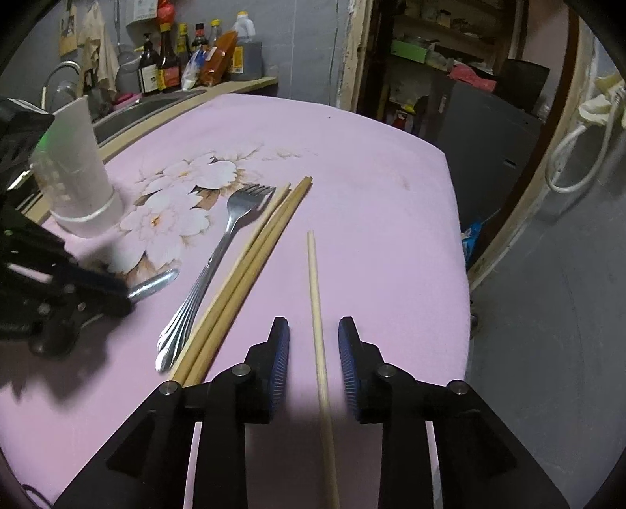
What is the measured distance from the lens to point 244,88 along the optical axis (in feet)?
1.703

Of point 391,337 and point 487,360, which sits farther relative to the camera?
point 487,360

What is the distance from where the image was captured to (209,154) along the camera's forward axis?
250 millimetres

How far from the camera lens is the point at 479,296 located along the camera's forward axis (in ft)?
2.962

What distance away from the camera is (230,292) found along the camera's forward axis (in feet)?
0.461

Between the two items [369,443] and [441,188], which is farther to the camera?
[441,188]

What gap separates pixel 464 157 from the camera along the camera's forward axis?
0.873 m

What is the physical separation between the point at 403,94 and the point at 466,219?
112.5cm

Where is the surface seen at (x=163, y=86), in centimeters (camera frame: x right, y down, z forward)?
(-47.5, -54.7, 52.5)

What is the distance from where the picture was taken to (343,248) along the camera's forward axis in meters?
0.170

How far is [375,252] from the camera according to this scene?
0.170 metres

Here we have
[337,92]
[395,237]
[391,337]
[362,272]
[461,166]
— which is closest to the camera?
[391,337]

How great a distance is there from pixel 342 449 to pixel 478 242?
112.2 centimetres

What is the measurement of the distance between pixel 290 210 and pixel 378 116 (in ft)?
5.181

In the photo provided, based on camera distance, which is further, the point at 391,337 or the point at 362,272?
the point at 362,272

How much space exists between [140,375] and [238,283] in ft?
0.283

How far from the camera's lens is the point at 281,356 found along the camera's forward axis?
0.323 ft

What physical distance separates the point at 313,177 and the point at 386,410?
207 millimetres

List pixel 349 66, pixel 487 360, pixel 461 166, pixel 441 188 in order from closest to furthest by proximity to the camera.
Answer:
1. pixel 441 188
2. pixel 349 66
3. pixel 487 360
4. pixel 461 166

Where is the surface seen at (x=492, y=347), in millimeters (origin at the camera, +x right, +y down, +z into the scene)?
(683, 345, 681)

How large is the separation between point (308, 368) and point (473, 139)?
3.693 feet

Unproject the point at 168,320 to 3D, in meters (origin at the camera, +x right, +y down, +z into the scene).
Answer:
(-0.089, 0.040, 0.127)

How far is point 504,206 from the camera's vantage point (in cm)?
72.8
